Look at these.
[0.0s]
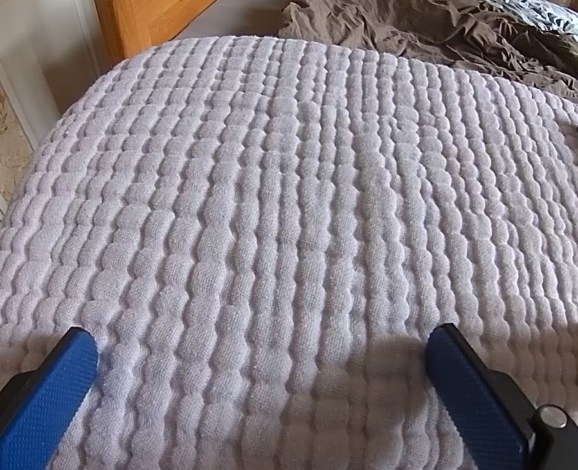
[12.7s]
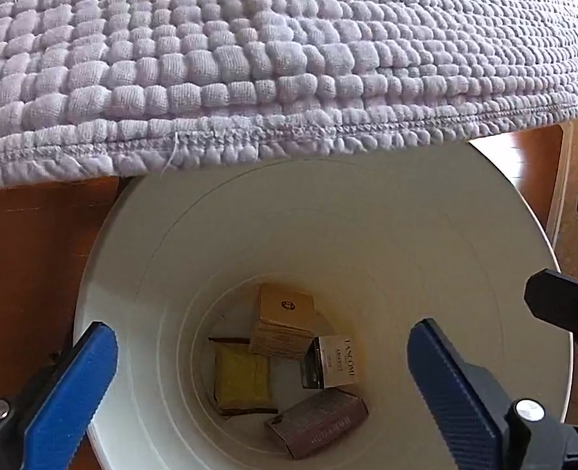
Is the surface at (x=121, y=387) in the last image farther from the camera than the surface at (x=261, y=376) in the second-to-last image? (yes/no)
yes
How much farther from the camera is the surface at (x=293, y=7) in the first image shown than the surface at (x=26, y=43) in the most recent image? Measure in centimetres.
70.9
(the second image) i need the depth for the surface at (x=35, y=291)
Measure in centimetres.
44.9
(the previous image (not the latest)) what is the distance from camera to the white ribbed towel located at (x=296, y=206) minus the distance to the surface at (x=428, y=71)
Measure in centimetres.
-5.5
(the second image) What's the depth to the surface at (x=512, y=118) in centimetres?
14.6
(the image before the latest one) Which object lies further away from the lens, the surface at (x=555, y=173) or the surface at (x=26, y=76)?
surface at (x=26, y=76)
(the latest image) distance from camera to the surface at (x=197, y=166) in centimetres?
10.5
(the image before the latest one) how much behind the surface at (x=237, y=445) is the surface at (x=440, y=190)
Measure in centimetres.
5.2
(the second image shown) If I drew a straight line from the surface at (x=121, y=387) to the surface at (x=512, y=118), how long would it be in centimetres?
21.6
